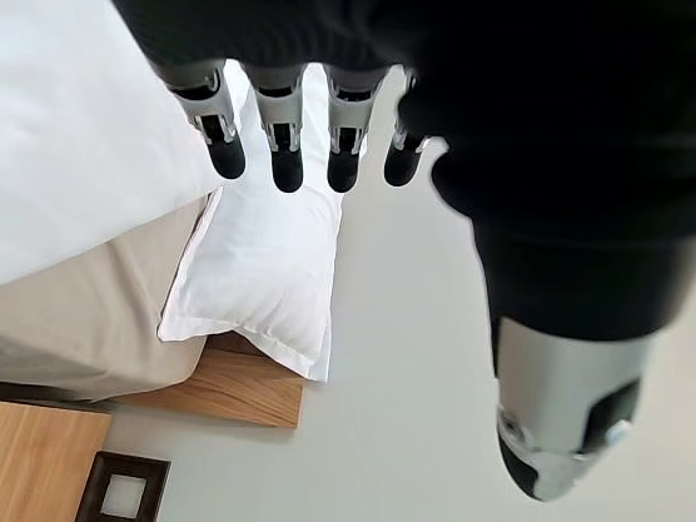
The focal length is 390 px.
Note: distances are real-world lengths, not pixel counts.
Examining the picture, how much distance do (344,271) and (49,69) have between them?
673 millimetres

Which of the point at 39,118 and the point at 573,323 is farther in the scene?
the point at 39,118

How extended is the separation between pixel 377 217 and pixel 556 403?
0.85 meters

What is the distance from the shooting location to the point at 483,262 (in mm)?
68

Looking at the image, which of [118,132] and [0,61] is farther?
[118,132]

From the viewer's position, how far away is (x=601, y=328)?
0.198ft

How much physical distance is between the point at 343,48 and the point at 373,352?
764 mm

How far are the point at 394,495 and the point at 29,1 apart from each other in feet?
2.60

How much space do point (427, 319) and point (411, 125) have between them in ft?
2.62

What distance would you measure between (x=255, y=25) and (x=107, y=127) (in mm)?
255

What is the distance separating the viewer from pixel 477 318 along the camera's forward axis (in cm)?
83.9

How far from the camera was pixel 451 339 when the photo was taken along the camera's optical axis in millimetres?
818

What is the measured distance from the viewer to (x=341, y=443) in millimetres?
732

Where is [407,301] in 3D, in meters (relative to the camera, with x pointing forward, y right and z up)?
(0.842, 0.128, -0.087)

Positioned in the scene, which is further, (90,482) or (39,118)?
(90,482)

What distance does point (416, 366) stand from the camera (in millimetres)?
793

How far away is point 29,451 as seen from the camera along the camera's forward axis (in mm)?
519

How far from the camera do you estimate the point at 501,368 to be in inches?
2.98

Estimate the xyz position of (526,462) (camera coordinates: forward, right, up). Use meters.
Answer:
(0.080, 0.037, -0.041)

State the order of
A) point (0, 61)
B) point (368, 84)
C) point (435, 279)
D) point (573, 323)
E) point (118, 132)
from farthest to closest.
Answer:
point (435, 279) > point (118, 132) > point (0, 61) > point (368, 84) > point (573, 323)

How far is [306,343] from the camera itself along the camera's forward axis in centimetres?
71.1

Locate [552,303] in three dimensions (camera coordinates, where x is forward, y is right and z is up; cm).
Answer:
(6.1, 3.2, -0.7)

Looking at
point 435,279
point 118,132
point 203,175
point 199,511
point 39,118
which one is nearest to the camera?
point 39,118
